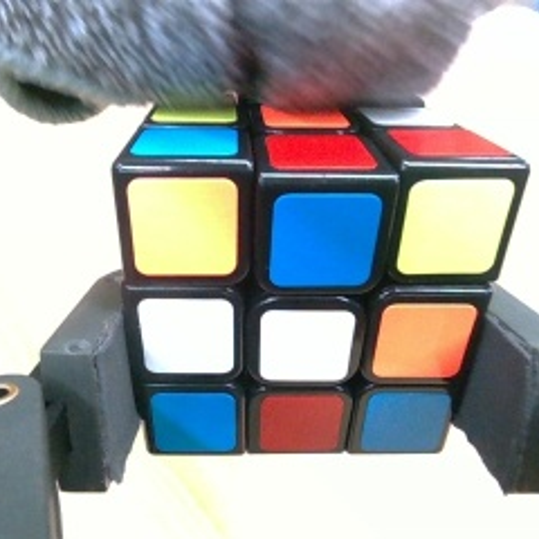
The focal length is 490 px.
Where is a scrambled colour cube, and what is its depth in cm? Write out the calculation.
Location: (320, 284)
Endpoints: (124, 277), (497, 277)
Size in the image = 497 − 124 = 373 px
Physical size ≈ 5.6 cm
Distance from the camera = focal length × physical size / size in the image = 490 × 5.6 / 373 = 7.4 cm
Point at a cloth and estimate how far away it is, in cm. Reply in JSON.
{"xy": [225, 50], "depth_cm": 9.3}
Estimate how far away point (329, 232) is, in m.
0.069
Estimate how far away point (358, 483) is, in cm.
16.8
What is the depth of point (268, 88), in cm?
8.4
